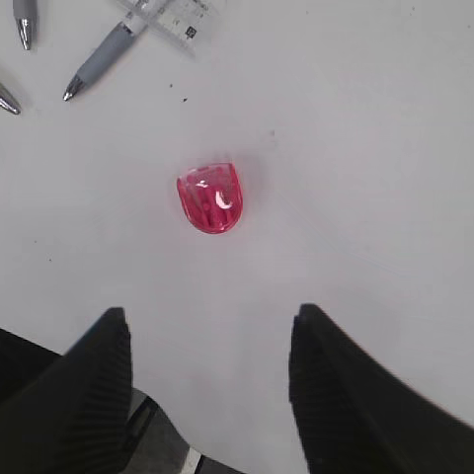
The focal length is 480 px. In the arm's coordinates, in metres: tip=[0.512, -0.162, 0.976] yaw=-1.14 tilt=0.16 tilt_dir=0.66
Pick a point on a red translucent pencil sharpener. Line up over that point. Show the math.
Red translucent pencil sharpener: pixel (209, 192)
Going straight down, the gripper lands at: (213, 184)
Gap right in the image: about -0.002 m
Gap up in the image: about -0.005 m
Image right, in the arm's axes = (cos(yaw), sin(yaw)) = (cos(-1.14), sin(-1.14)) = (0.418, -0.909)
Image up, in the arm's axes = (-sin(yaw), cos(yaw)) = (0.909, 0.418)
Move = gap right * image right + gap up * image up = -0.002 * (0.418, -0.909) + (-0.005) * (0.909, 0.418) = (-0.005, 0.000) m
Target = tip + move = (0.512, -0.162) + (-0.005, 0.000) = (0.507, -0.162) m
Distance to move = sqrt((-0.005)^2 + 0.000^2) = 0.005 m
Lined up already (within 0.02 m)? 0.005 < 0.02, so yes
